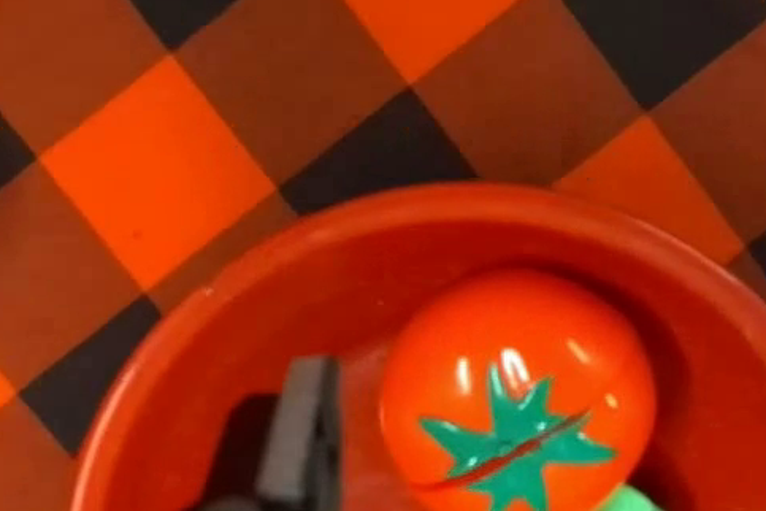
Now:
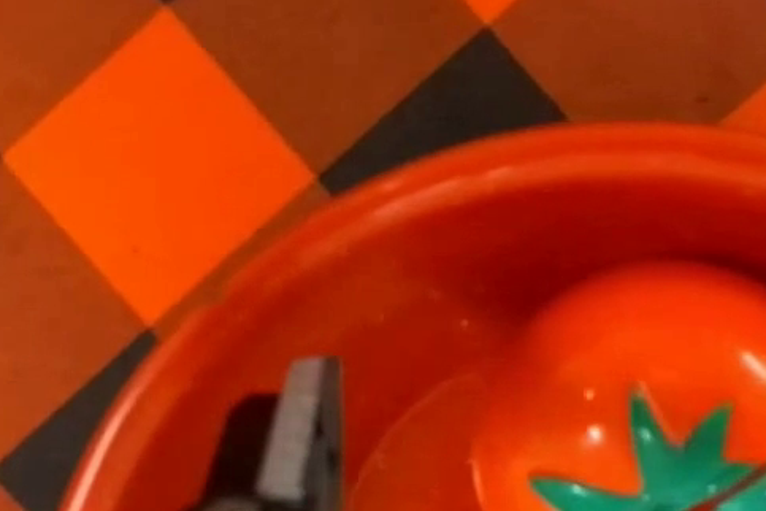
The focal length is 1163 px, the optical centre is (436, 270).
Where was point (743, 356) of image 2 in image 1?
[567, 343]
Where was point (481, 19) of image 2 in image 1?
[405, 81]
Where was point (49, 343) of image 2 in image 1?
[68, 300]
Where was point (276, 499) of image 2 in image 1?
on the gripper
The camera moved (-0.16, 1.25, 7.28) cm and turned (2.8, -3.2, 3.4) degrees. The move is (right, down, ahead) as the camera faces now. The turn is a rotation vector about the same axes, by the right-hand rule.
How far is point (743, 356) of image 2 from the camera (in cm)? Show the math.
In image 1: (567, 343)
Lens distortion: small
With the camera's turn undone = (567, 343) rotated by (-2.8, 3.2, -3.4) degrees = (640, 391)
Shift in x = 640 − 743 = -103 px
Pixels from centre = 640 − 436 = 204 px
Depth = (focal length × move right − pixels from centre × move ahead) / shift = (1163 × (-0.16) − 204 × 7.28) / (-103) = (-186.08 − 1485.12) / (-103) = -1671.2 / (-103) = 16.2 cm
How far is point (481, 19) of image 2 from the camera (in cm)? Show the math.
In image 1: (405, 81)
Lens distortion: small
With the camera's turn undone = (405, 81) rotated by (-2.8, 3.2, -3.4) degrees = (461, 139)
Shift in y = 139 − 19 = 120 px
Pixels from centre = 139 − 270 = -131 px
Depth = (focal length × move down − pixels from centre × move ahead) / shift = (1163 × 1.25 − (-131) × 7.28) / 120 = (1453.75 − (-953.68)) / 120 = 2407.43 / 120 = 20.1 cm
